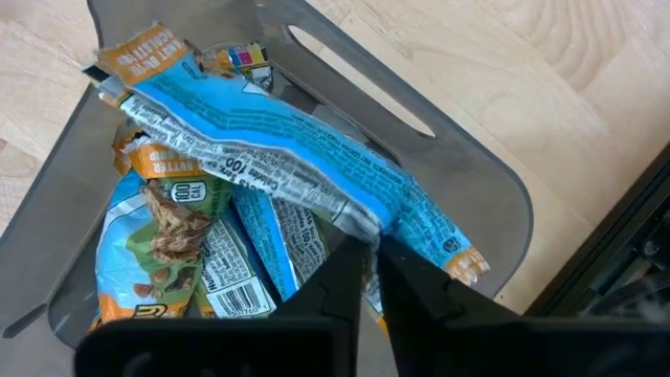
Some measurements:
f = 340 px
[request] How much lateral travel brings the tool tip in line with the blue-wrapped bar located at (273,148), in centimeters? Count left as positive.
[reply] +3
